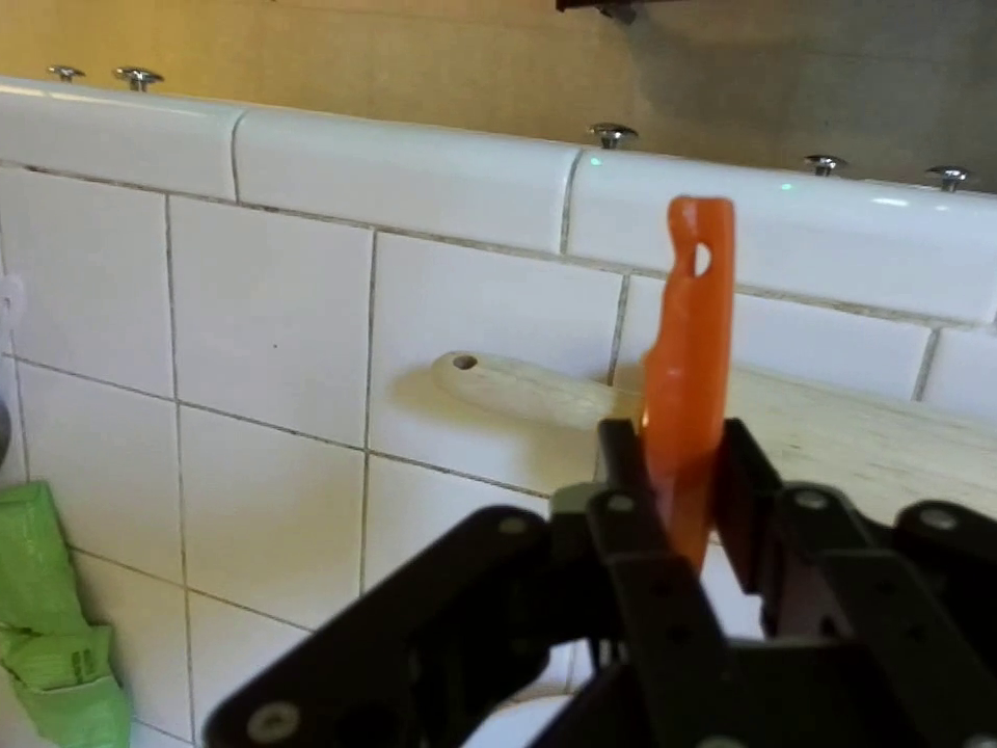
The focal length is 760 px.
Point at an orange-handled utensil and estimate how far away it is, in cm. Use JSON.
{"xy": [686, 362], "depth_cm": 15.4}
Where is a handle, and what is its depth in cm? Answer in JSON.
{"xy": [503, 385], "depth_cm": 28.6}
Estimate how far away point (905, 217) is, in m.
0.262
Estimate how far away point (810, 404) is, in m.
0.242
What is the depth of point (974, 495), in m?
0.223
